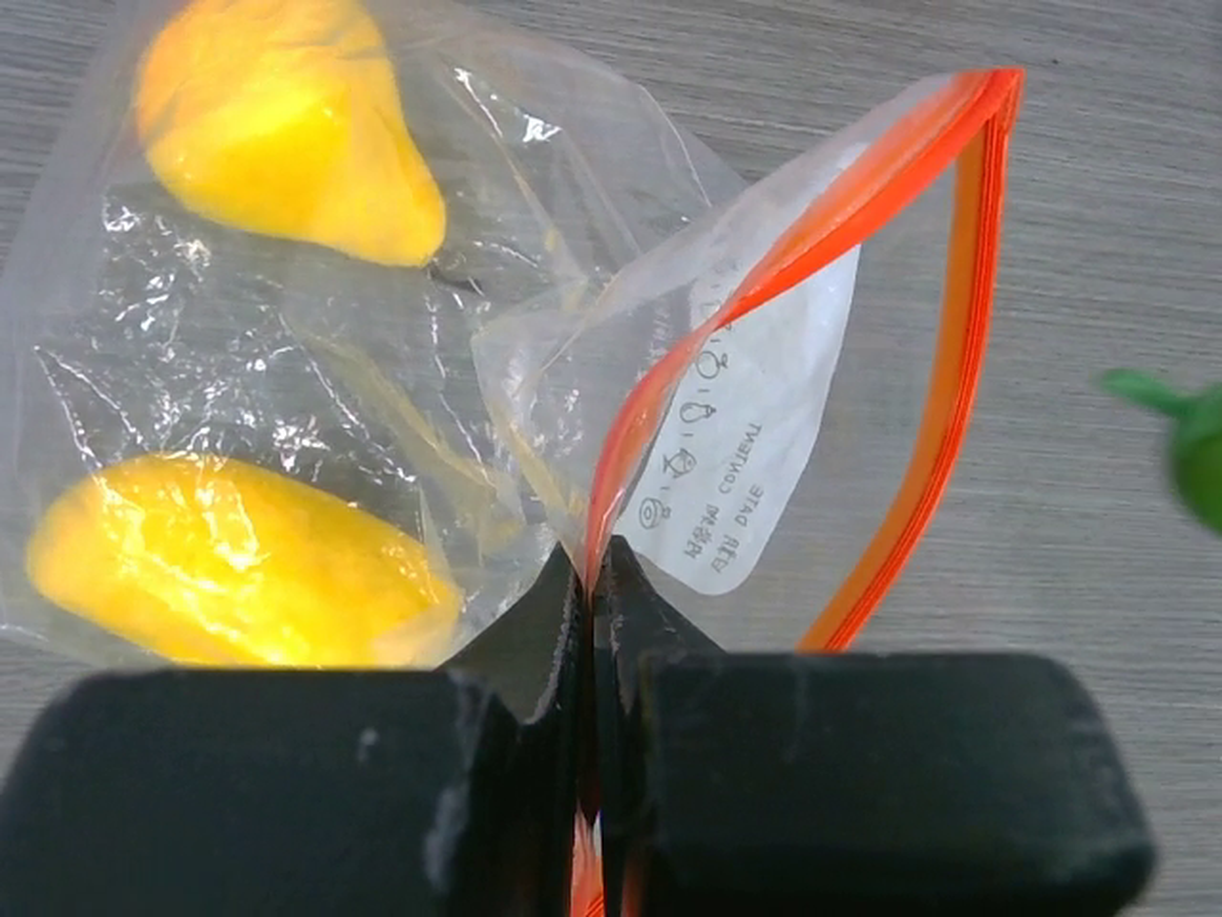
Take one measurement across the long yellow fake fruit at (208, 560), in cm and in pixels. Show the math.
True size ≈ 12.8 cm
Opposite edges: (54, 506), (443, 644)
Size in the image = √((443 − 54)² + (644 − 506)²) = 413 px
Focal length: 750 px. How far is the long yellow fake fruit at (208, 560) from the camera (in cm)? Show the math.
Depth = focal length × true size / size in the image = 750 × 12.8 / 413 = 23.2 cm
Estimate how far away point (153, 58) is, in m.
0.24
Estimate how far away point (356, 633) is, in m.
0.24
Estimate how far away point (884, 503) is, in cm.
29.2
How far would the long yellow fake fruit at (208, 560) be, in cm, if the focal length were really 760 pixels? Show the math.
Depth = focal length × true size / size in the image = 760 × 12.8 / 413 = 23.6 cm
